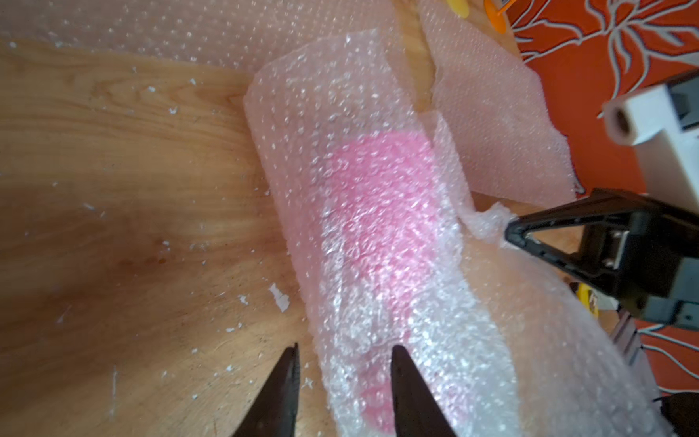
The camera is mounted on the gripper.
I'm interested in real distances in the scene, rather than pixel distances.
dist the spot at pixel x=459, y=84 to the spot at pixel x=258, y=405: 44 cm
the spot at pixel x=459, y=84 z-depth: 39 cm
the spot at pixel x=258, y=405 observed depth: 7 cm
